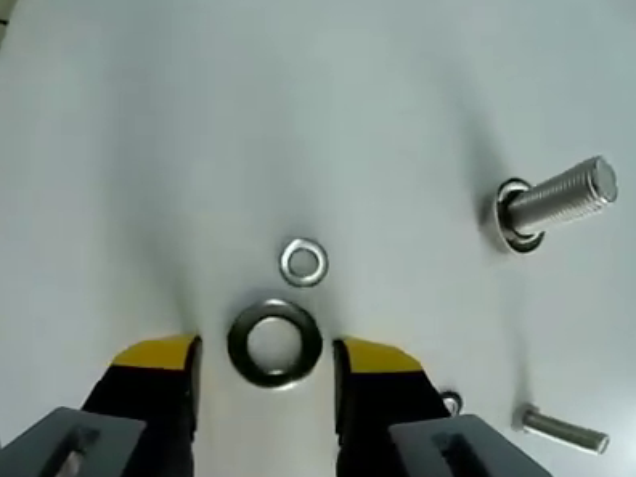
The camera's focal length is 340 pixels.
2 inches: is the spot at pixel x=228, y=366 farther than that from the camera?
yes

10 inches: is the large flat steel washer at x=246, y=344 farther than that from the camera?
no

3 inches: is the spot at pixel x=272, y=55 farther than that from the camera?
yes

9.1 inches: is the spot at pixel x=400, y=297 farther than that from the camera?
no

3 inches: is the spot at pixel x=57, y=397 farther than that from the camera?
yes

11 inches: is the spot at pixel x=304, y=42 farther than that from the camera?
no

